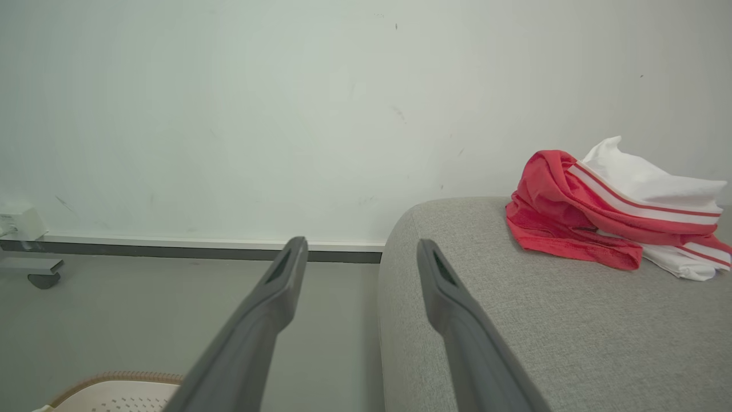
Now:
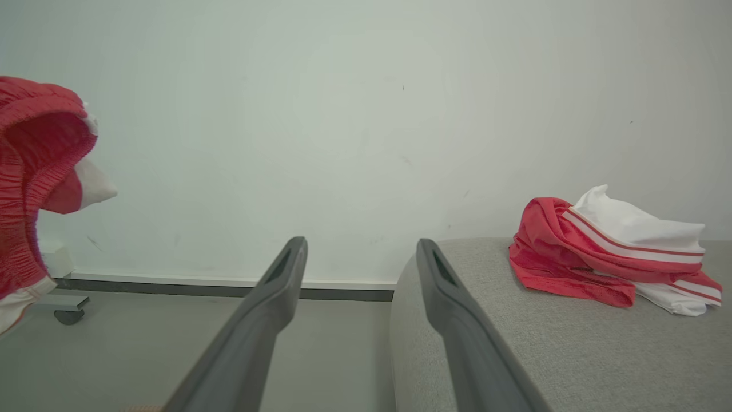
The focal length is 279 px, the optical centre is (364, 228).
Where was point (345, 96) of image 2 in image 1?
[330, 34]
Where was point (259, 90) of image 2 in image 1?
[232, 26]
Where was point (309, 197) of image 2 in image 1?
[292, 152]
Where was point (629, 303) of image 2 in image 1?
[634, 266]
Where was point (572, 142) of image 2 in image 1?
[578, 96]
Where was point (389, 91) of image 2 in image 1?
[380, 29]
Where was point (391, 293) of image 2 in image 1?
[379, 254]
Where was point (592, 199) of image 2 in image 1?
[603, 152]
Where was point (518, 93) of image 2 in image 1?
[525, 37]
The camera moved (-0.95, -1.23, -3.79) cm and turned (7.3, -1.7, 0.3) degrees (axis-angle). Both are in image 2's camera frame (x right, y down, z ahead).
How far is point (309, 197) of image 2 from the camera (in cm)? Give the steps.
Match in image 1: (292, 152)
Lens distortion: small
Corrected for the turn = (292, 152) rotated by (-7.3, 1.7, -0.3) degrees = (302, 190)
Disparity in x = 302 - 309 = -7 px, too small to triangulate
Depth by eye ≈ 73.0 cm
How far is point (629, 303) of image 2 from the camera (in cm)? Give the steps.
Match in image 1: (634, 266)
Lens distortion: too large to triangulate
Depth by eye ≈ 29.8 cm
